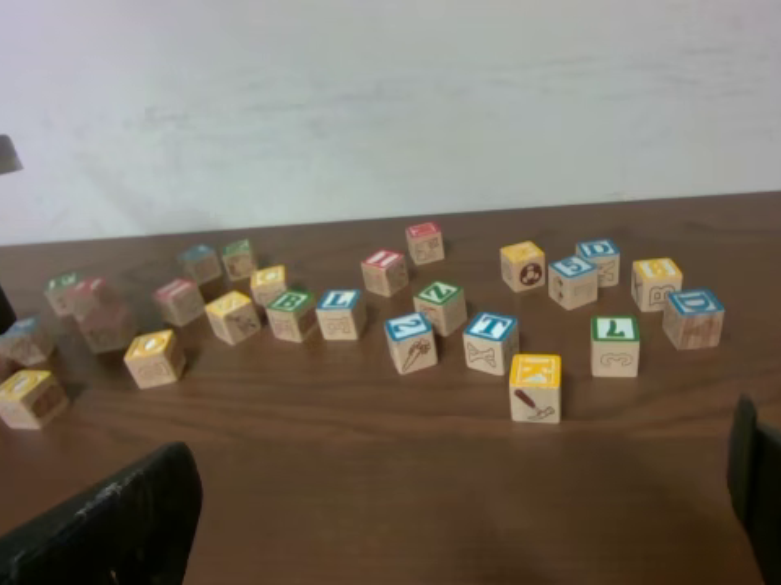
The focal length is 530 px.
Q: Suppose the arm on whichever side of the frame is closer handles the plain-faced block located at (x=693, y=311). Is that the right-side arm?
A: yes
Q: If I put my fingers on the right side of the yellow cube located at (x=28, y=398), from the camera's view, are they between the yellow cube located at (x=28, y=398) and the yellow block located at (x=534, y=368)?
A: yes
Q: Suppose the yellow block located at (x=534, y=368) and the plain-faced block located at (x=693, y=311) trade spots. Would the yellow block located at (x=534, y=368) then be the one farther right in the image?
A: yes
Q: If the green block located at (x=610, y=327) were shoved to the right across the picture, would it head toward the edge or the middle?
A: the edge
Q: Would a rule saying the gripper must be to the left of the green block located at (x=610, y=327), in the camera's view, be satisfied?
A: yes
